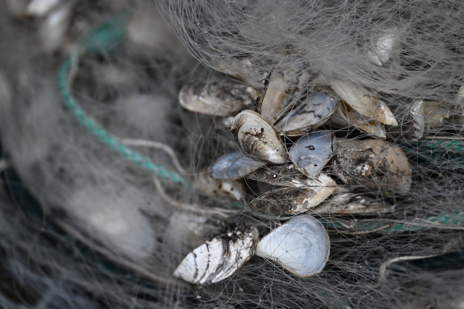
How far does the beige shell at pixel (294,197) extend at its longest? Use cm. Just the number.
2.4
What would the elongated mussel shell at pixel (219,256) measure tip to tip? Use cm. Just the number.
2.6
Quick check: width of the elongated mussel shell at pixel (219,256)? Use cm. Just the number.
1.2
